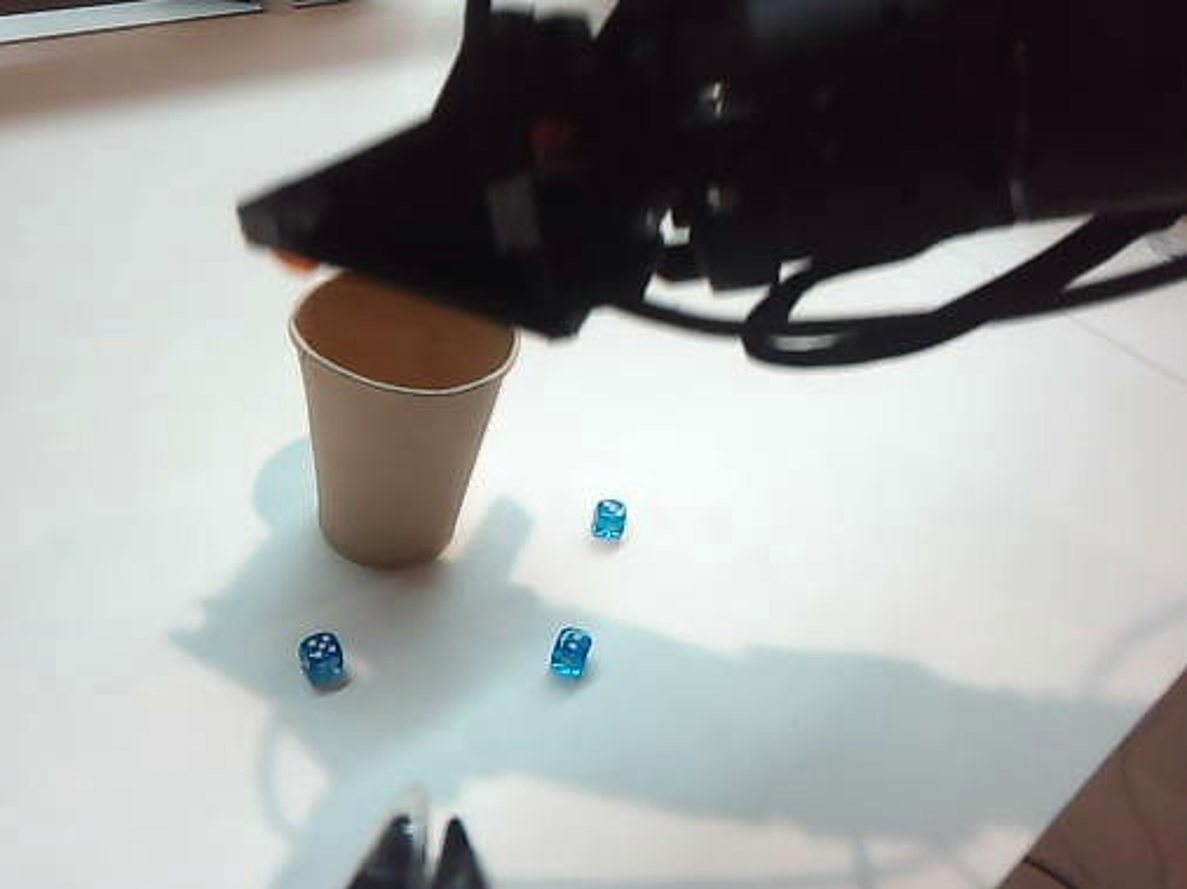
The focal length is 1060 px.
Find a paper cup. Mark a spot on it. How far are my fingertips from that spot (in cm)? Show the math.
Where the fingertips would meet: at (422, 861), depth ≈ 9.5 cm
Paper cup: at (395, 472), depth ≈ 35.3 cm
Forward = object depth - fingertip depth = 35.3 - 9.5 = 25.8 cm
Right of the fingertips ≈ -3.4 cm
Down from the fingertips ≈ -2.5 cm
Total distance = √(forward² + right² + down²) = √(25.8² + (-3.4)² + (-2.5)²) = 26.1 cm
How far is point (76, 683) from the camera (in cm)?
33.8
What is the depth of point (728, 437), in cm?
48.6
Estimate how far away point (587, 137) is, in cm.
19.4
